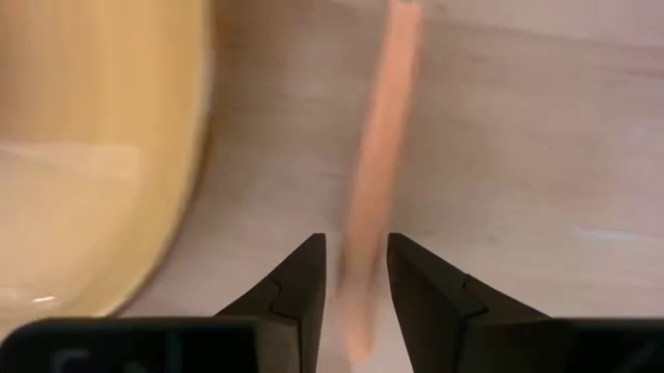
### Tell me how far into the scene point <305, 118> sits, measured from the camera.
Around 10.7 cm

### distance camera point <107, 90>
Around 11.0 cm

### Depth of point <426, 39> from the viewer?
Around 9.2 cm

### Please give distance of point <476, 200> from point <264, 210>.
Around 7.2 cm

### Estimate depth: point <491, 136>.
Around 9.6 cm

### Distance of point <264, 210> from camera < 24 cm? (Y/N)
Y

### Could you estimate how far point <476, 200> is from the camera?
Around 10.4 cm

